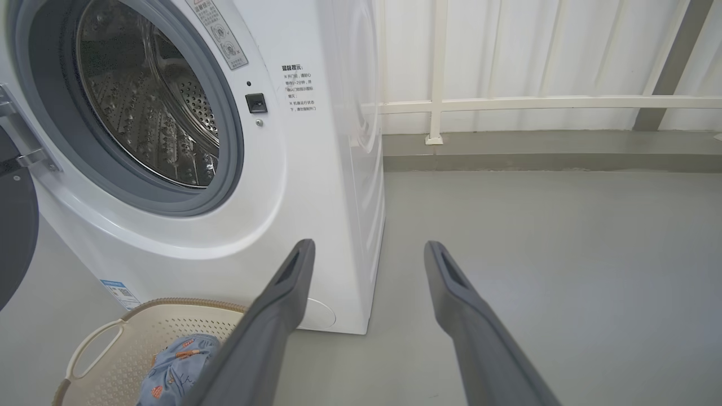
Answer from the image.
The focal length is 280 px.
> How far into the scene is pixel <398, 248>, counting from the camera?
Approx. 74.0 centimeters.
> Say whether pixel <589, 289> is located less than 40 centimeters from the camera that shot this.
No.
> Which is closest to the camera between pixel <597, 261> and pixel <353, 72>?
Pixel <353, 72>.
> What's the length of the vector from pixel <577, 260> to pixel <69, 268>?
Approx. 138.4 centimeters.
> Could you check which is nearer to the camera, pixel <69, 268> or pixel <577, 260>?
Pixel <577, 260>.
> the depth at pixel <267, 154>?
Approx. 35.3 centimeters.
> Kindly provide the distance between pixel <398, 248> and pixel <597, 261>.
Approx. 46.2 centimeters.
